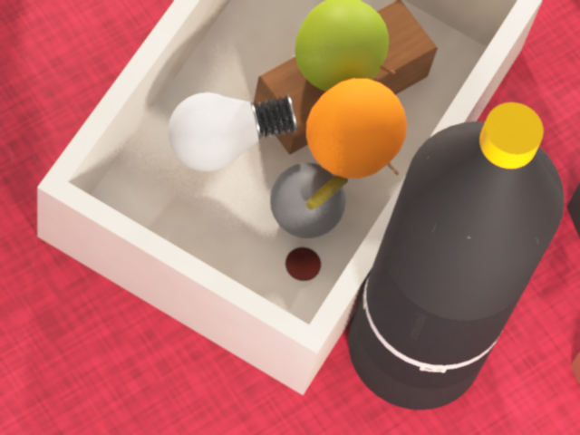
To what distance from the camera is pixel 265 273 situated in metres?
1.369

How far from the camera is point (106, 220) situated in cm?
129.3

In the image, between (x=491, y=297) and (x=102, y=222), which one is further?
(x=102, y=222)

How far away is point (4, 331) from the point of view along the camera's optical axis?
133.6 centimetres

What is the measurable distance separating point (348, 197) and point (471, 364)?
168 mm

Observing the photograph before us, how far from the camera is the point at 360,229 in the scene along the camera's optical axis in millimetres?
1389

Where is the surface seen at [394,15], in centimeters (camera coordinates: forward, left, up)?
(141.0, -7.0, 13.4)

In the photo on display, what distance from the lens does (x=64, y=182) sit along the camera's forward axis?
4.267ft

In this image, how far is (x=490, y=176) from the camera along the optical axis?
109.8 cm

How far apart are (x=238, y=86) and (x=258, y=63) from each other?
23 millimetres

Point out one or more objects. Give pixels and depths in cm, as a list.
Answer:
- bottle [456, 257]: 113.3 cm
- coin [303, 264]: 137.2 cm

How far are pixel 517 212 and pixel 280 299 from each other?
28.4cm

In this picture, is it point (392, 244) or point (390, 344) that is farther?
point (390, 344)

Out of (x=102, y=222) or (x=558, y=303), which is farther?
(x=558, y=303)

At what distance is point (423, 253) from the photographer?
1.151m

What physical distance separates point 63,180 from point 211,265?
123mm

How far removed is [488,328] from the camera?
1228 mm

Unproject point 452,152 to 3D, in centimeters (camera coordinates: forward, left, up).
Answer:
(111.9, -8.6, 3.4)
